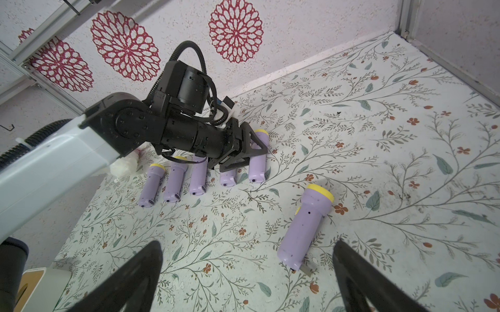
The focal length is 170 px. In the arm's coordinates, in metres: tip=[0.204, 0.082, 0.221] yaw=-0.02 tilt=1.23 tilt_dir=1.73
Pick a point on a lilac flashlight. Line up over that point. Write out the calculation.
Lilac flashlight: pixel (177, 168)
Where the gripper would land: (317, 293)
Offset right in the image ≈ -0.309 m
Offset up in the image ≈ 0.269 m
Image right, in the arm's axes = (cos(yaw), sin(yaw)) = (cos(-0.02), sin(-0.02)) = (1.000, -0.020)
Image up, in the arm's axes = (-sin(yaw), cos(yaw)) = (0.020, 1.000)
Move = offset right · image right + offset up · image up = -0.309 · (1.000, -0.020) + 0.269 · (0.020, 1.000) = (-0.304, 0.275) m
New position = tip + move = (0.204, 0.082) + (-0.304, 0.275) = (-0.100, 0.357) m
Length of the move = √((-0.304)² + 0.275²) = 0.410 m
Lined up before moving (within 0.02 m)? 0.410 ≥ 0.02, so no
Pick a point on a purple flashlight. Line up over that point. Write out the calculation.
Purple flashlight: pixel (198, 176)
Where the gripper would land: (317, 293)
Offset right in the image ≈ -0.231 m
Offset up in the image ≈ 0.226 m
Image right, in the arm's axes = (cos(yaw), sin(yaw)) = (cos(-0.02), sin(-0.02)) = (1.000, -0.020)
Image up, in the arm's axes = (-sin(yaw), cos(yaw)) = (0.020, 1.000)
Move = offset right · image right + offset up · image up = -0.231 · (1.000, -0.020) + 0.226 · (0.020, 1.000) = (-0.226, 0.231) m
New position = tip + move = (0.204, 0.082) + (-0.226, 0.231) = (-0.022, 0.313) m
Length of the move = √((-0.226)² + 0.231²) = 0.323 m
Lined up before moving (within 0.02 m)? 0.323 ≥ 0.02, so no
